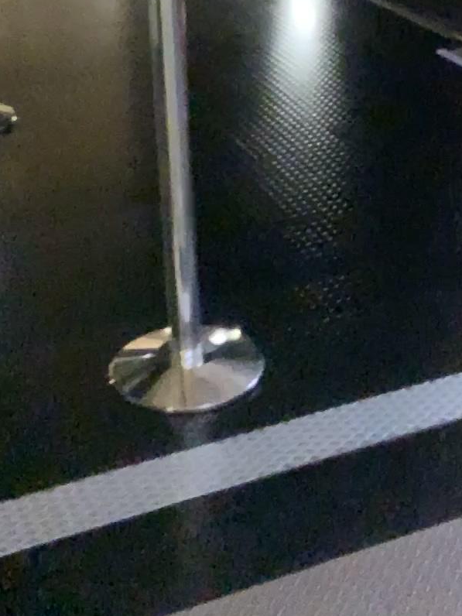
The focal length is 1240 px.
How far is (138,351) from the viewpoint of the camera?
2.95 metres

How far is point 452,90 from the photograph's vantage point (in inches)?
175

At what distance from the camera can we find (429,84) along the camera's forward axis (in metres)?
4.50

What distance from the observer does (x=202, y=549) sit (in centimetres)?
235

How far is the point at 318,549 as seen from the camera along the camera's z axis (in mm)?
2345

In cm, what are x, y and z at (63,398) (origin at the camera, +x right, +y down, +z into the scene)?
(-37, 19, 280)

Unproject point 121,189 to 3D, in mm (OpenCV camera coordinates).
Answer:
(-327, -352, 3692)

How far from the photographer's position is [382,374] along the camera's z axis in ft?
9.36

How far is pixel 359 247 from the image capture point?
3.41 metres

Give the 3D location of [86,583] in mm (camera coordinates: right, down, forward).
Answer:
(-251, 476, 2275)

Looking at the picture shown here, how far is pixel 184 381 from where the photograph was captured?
283cm

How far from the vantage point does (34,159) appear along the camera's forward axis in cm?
387
